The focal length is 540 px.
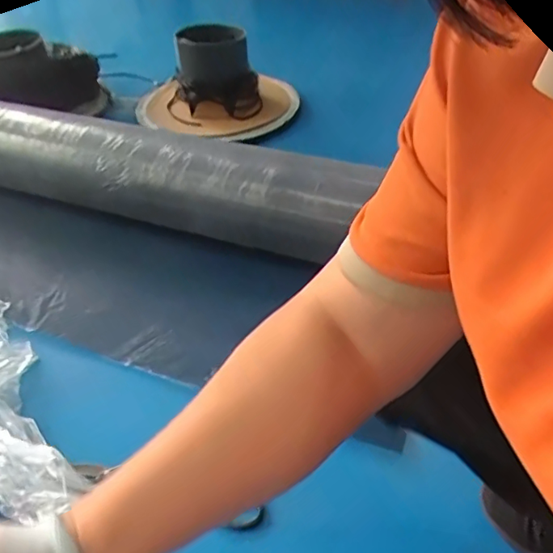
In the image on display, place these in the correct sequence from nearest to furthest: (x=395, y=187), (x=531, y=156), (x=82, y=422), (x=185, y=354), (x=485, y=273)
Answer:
1. (x=531, y=156)
2. (x=485, y=273)
3. (x=395, y=187)
4. (x=82, y=422)
5. (x=185, y=354)

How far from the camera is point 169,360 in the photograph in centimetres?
91.2

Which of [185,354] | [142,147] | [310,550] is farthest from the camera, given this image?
[142,147]

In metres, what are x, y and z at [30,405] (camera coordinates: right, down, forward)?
(-0.371, 0.194, 0.807)

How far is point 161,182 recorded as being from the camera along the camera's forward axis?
40.89 inches

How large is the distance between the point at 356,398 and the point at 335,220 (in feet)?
2.290

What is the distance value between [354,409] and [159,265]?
718mm

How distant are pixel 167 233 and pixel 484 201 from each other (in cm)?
81.3

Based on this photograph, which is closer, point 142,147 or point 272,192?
point 272,192

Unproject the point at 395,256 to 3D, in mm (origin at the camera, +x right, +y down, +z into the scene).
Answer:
(67, -11, 301)

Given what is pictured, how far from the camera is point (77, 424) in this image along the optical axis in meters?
0.812

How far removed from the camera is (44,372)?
33.66 inches

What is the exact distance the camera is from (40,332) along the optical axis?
36.52 inches

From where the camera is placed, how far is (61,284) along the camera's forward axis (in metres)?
1.001

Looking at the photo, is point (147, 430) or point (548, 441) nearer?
point (548, 441)

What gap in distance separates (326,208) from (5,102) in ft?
2.500

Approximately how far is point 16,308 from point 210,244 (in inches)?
14.72

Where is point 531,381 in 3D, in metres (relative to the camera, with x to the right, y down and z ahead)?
(0.117, 0.048, 0.245)

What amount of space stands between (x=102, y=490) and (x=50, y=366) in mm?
607

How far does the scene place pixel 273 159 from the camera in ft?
3.301

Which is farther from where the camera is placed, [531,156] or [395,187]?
[395,187]

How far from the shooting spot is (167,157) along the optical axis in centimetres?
103.9

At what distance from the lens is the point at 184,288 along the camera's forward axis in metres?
1.042
